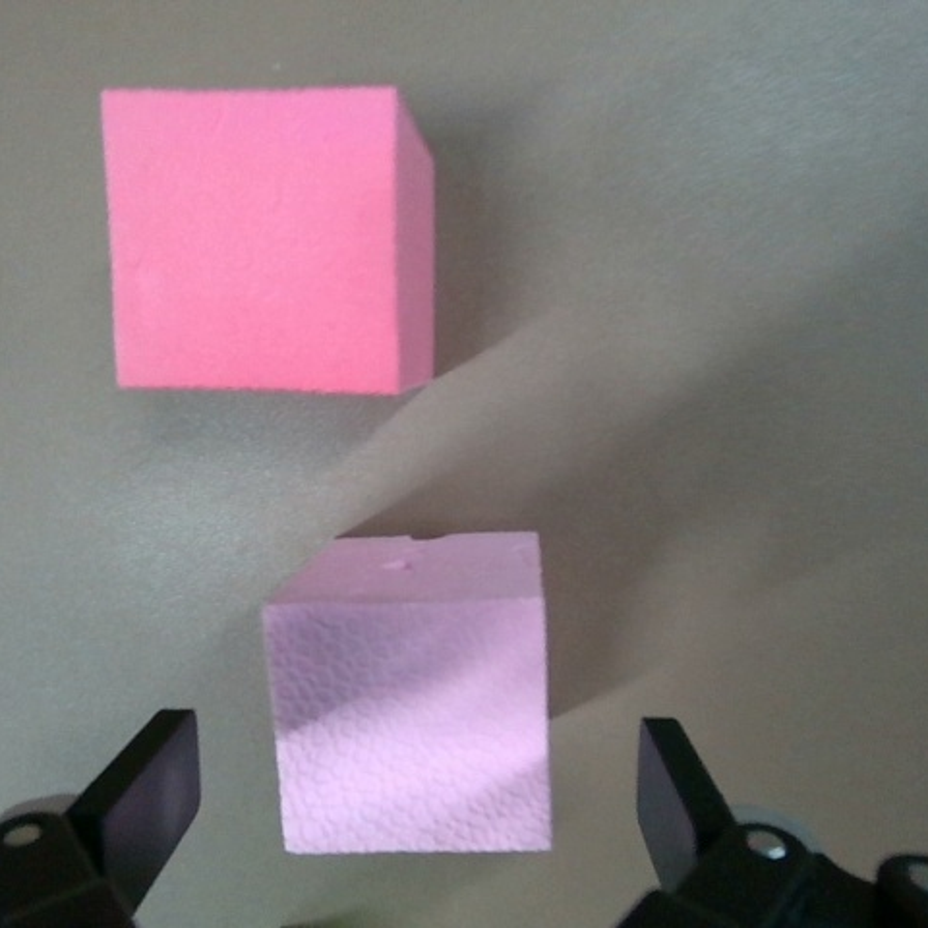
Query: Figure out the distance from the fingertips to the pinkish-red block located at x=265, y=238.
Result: 11.4 centimeters
